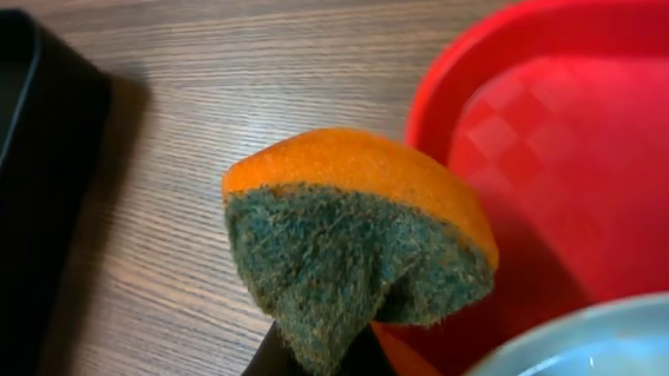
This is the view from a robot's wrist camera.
Comparing pixel 621,224 and pixel 302,255, the more distant object is pixel 621,224.
The camera sees pixel 641,31 at a depth of 11.7 cm.
From the lens, pixel 281,107 is about 16.4 cm away.
Of pixel 220,320 and pixel 314,361, the one farther from the camera is pixel 220,320.
In camera coordinates, pixel 216,237 has a depth of 16.1 cm.
